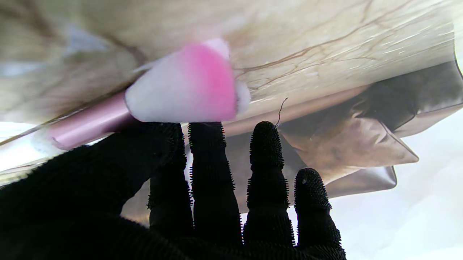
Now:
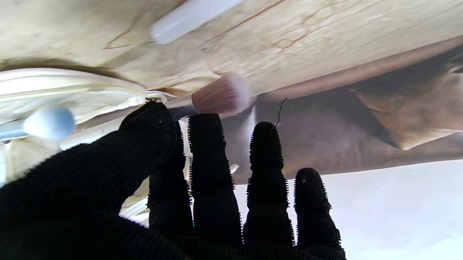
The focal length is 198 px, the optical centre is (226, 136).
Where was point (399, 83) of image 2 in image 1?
[315, 125]
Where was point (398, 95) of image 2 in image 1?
[315, 136]
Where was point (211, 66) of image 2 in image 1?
hidden
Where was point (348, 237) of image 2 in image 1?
out of view
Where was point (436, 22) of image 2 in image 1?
[324, 89]
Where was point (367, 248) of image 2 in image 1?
out of view
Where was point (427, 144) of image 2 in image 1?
[340, 180]
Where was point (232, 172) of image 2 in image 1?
hidden
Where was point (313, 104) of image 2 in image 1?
[246, 142]
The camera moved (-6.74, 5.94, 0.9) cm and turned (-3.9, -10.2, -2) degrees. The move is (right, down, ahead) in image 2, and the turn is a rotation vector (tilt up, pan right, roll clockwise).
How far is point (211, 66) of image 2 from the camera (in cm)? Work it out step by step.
Match in image 1: hidden, so can't triangulate
Depth ≈ 19.8 cm
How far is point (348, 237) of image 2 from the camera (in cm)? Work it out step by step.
Match in image 1: out of view, so can't triangulate
Depth ≈ 41.2 cm
